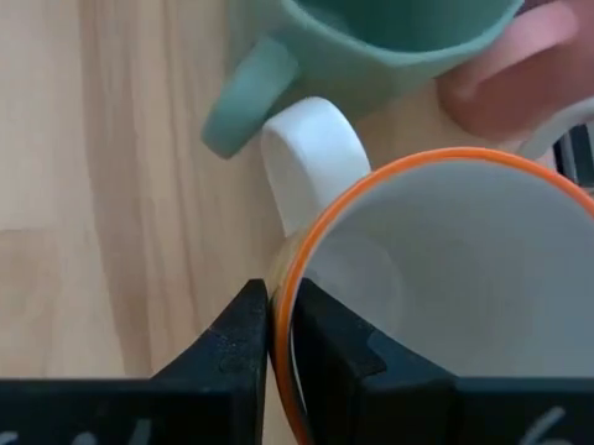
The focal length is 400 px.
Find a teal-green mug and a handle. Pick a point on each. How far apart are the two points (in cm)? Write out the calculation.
Teal-green mug: pixel (350, 51), depth ≈ 10.2 cm
Handle: pixel (267, 69), depth ≈ 11.4 cm
Gap across the image ≈ 2.1 cm
Depth gap = 11.4 − 10.2 = 1.2 cm
Straight-line distance = √(gap across the image² + depth gap²) = √(2.1² + 1.2²) = 2.4 cm
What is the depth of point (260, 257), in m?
0.237
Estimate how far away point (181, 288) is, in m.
0.229
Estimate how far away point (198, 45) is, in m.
0.242
